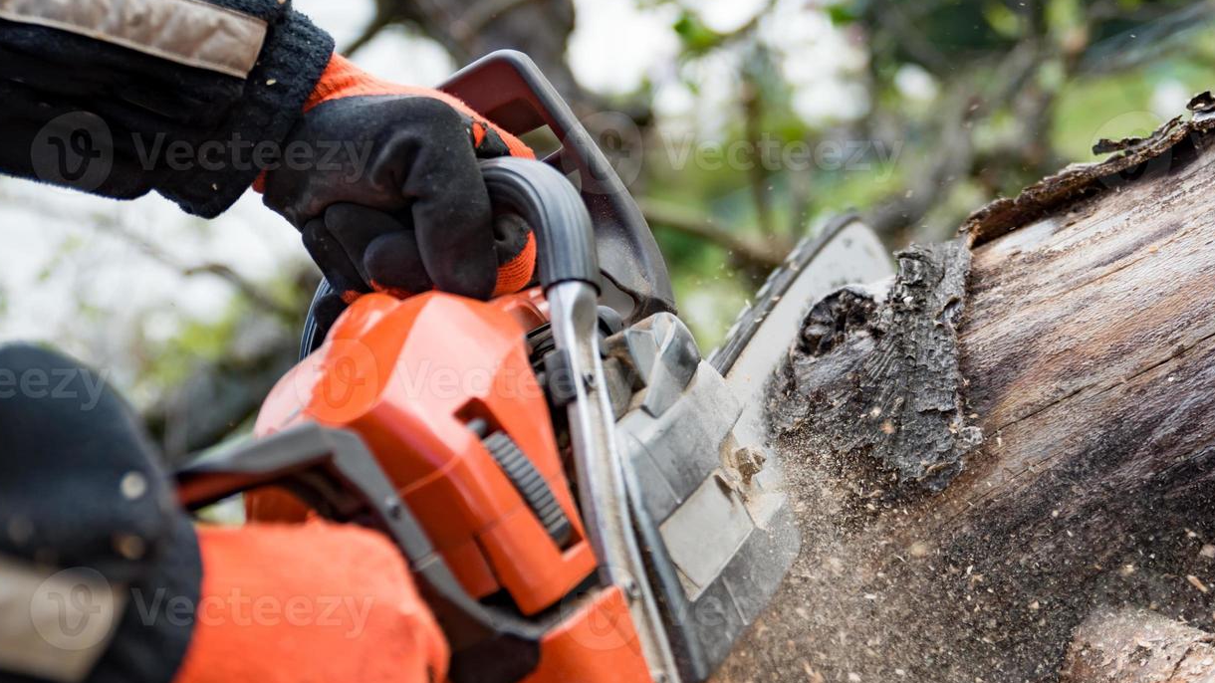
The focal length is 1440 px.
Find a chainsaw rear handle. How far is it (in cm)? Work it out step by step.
Pixel: (377, 508)
Opposite edges: (248, 443), (535, 668)
Span in the image = √((535 − 248)² + (668 − 443)²) = 365 px
Real span ≈ 13.1 cm
Distance from the camera = focal length × real span ÷ span in the image = 1440 × 13.1 ÷ 365 = 51.7 cm
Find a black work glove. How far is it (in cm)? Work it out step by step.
Pixel: (397, 190)
Opposite edges: (298, 123), (526, 281)
Span in the image = √((526 − 298)² + (281 − 123)²) = 277 px
Real span ≈ 12.1 cm
Distance from the camera = focal length × real span ÷ span in the image = 1440 × 12.1 ÷ 277 = 62.9 cm
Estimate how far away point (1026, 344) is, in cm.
70.3
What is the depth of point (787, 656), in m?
0.655
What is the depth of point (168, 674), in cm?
44.9
